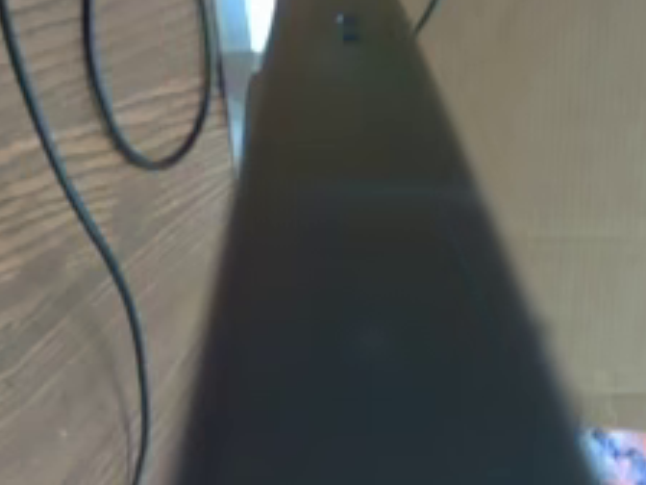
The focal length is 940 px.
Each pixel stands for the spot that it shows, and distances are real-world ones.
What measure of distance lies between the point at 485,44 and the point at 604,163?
16.3 centimetres

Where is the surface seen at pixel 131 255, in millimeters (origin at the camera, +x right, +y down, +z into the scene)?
(-105, 7, 505)

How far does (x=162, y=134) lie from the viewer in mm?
543

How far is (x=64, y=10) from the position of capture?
0.436 m

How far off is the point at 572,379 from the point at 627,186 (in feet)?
0.699

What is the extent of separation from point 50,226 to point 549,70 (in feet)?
2.062

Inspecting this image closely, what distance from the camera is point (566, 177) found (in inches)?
37.71

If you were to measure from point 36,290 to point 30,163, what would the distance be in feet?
0.186

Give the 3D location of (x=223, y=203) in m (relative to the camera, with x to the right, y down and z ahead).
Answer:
(-0.068, -0.025, 0.636)

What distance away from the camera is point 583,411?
1018 mm

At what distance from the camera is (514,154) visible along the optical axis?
3.157 ft

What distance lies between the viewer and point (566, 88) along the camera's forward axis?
93.4cm

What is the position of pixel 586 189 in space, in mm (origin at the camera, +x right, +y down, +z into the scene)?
(258, -50, 955)

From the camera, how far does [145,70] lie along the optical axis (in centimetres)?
52.1

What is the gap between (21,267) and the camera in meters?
0.406

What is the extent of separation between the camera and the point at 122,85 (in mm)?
495
